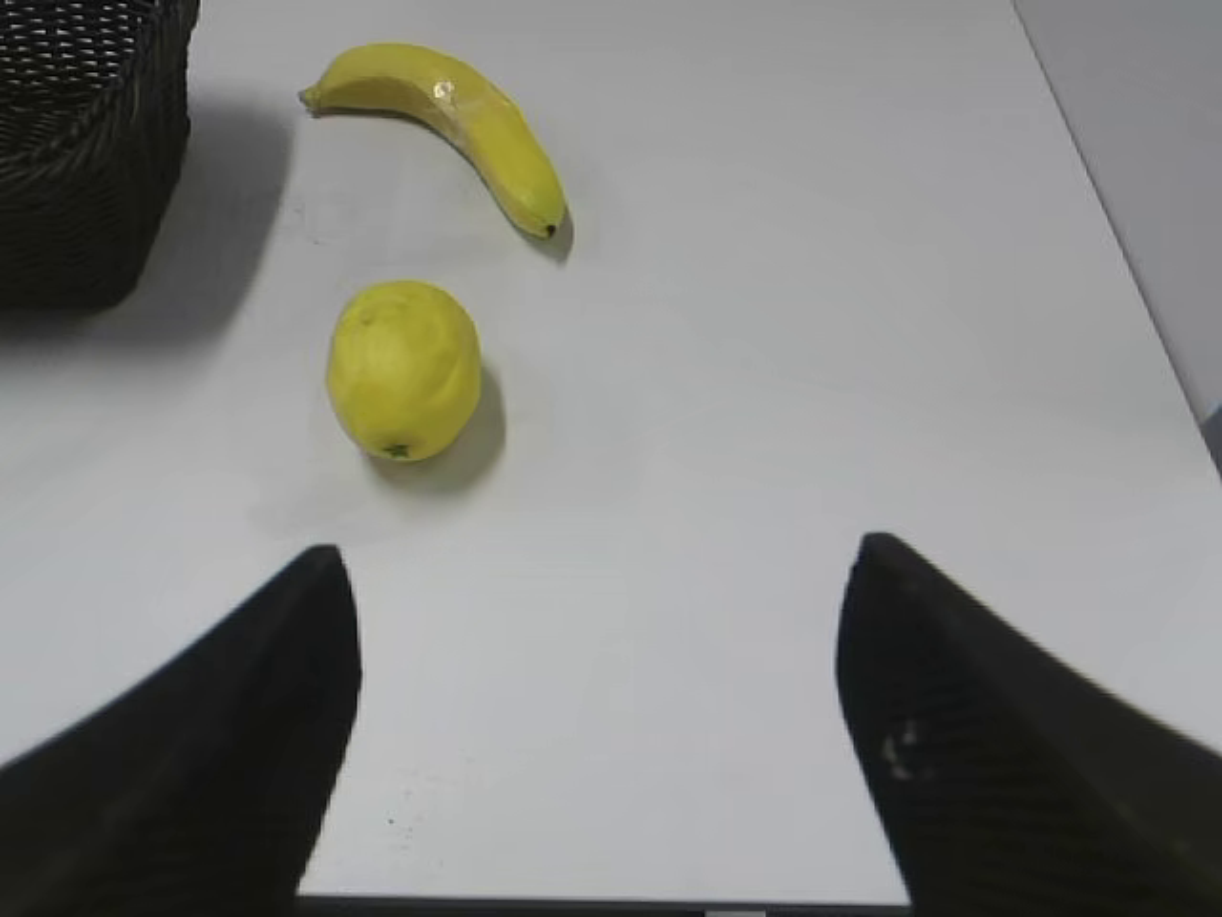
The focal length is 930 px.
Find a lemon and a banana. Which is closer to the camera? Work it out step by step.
Lemon: at (401, 369), depth ~ 36.0 cm
Banana: at (459, 125), depth ~ 49.6 cm
Compare the depths: 36.0 < 49.6
Closer: lemon
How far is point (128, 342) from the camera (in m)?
0.443
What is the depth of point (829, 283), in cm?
46.0
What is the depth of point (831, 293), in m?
0.455
